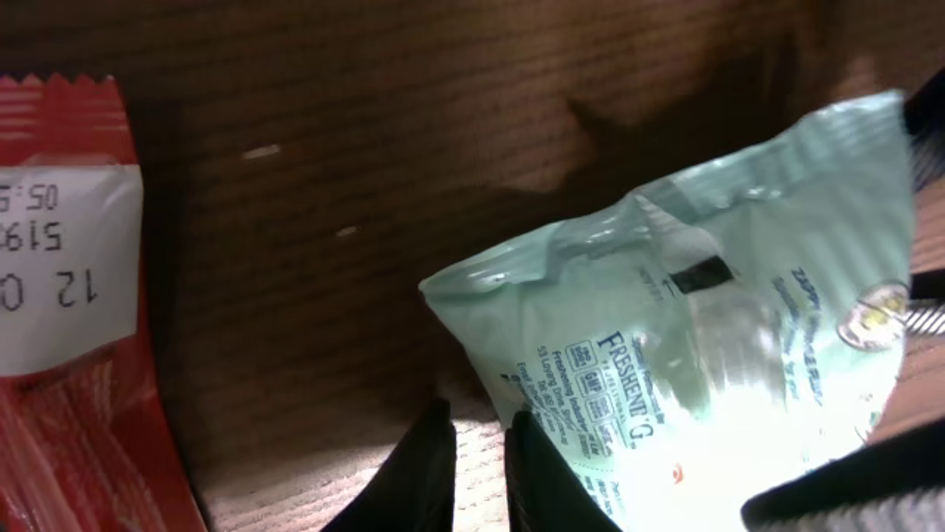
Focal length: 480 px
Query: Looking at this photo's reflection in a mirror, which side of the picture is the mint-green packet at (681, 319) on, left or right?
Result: Left.
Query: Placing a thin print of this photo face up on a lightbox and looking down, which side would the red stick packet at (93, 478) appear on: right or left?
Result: Left.
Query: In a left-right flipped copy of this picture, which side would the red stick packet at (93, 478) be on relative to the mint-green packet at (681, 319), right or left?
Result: Right.
